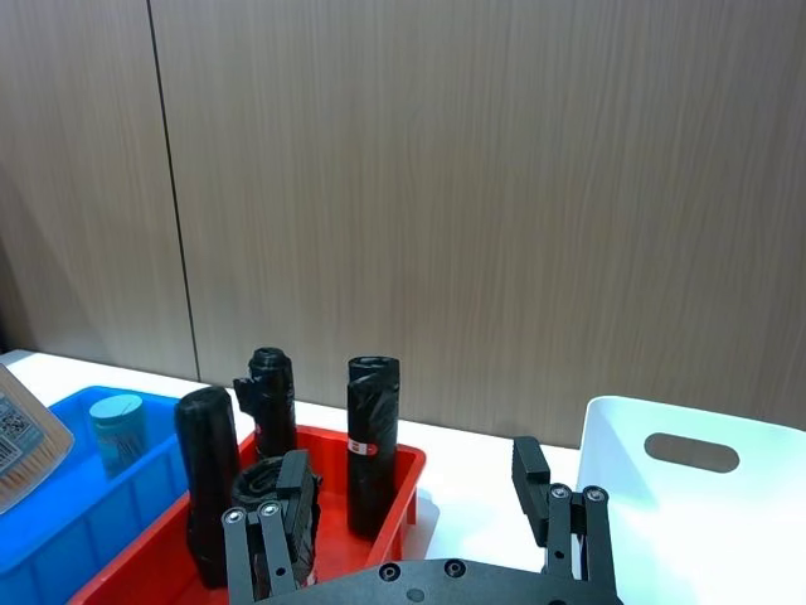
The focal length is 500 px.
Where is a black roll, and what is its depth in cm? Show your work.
Position in the image: (373, 390)
Edges: (348, 447), (396, 447)
Apparent span = 396 - 348 = 48 px
Real span ≈ 4.2 cm
Distance = focal length * real span / apparent span = 500 * 4.2 / 48 = 43.8 cm
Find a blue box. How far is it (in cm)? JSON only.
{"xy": [71, 526], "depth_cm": 37.5}
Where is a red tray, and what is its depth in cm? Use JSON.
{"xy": [153, 572], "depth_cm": 36.3}
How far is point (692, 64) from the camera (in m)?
0.442
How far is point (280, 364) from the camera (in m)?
0.450
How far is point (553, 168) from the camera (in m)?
0.507
